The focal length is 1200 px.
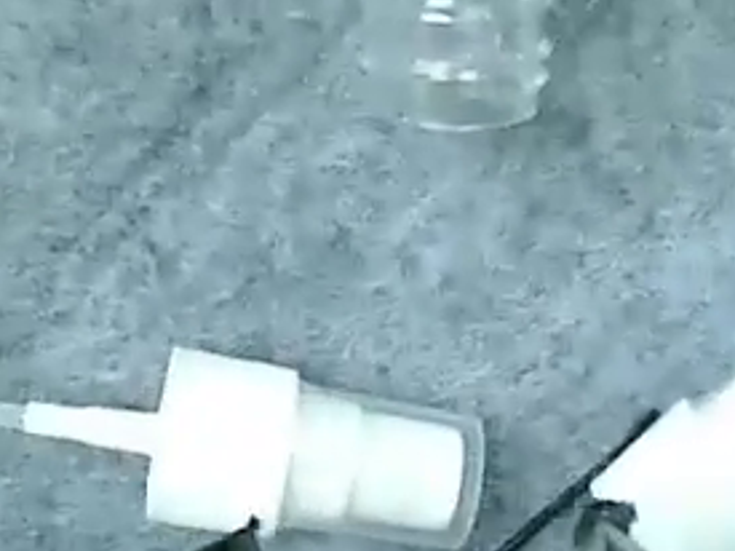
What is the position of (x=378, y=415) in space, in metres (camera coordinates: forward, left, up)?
(0.165, -0.002, -0.019)

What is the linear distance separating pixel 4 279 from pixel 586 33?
0.08 m

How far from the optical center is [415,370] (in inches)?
6.46

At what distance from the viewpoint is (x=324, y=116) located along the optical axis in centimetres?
15.6

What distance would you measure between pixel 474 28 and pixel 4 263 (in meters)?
0.07

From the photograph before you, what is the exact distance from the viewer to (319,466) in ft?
0.55

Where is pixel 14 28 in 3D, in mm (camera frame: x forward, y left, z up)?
(157, 45, 32)

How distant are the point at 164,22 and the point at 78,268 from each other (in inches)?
1.39

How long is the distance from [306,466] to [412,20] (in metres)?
0.06

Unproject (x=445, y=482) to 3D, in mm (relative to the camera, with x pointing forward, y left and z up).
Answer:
(167, -11, -29)

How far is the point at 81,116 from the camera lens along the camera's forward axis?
15.9cm

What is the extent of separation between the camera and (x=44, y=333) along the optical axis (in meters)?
0.17

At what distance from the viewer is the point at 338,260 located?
0.527ft

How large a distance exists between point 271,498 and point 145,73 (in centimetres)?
6.0

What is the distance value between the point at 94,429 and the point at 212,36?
58mm

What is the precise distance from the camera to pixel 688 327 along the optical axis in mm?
158

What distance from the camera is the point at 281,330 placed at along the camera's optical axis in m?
0.16

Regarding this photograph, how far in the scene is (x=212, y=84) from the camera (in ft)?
0.51
